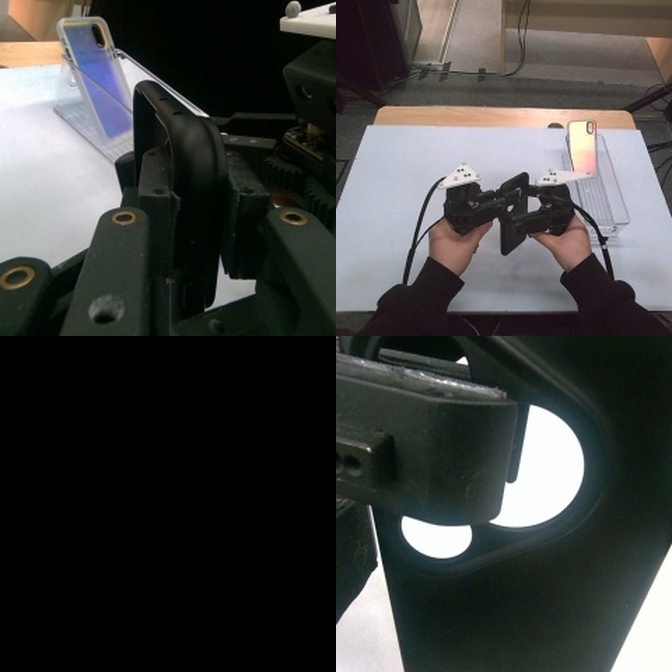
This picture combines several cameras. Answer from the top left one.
[request] Could you estimate how far the case near (179, 147) is from the camera?
A: 184 mm
B: 90 mm
[reply] B
[request] Depth-wise, the spot at pixel (300, 149) or the spot at pixel (238, 207): which comes first?
A: the spot at pixel (238, 207)
B: the spot at pixel (300, 149)
[reply] A
[request] How much farther into the scene does the spot at pixel (102, 210) lie than the spot at pixel (128, 223)?
A: 85 mm
B: 225 mm
C: 139 mm
D: 53 mm
[reply] B
[request] Could you estimate how far the spot at pixel (49, 16) is from the camera?
A: 6023 mm
B: 1778 mm
C: 2671 mm
D: 4011 mm
[reply] B
[request] Identify whichever of the spot at pixel (32, 17) and the spot at pixel (164, 222) lies farther from the camera.
A: the spot at pixel (164, 222)
B: the spot at pixel (32, 17)
[reply] B
[request] What's the length of the vector from the spot at pixel (49, 16) to the case near (179, 147)?
A: 9770 mm
B: 4465 mm
C: 2040 mm
[reply] C
[request] Give me the direct distance from the spot at pixel (238, 207) to the spot at pixel (164, 222).
[reply] 19 mm.
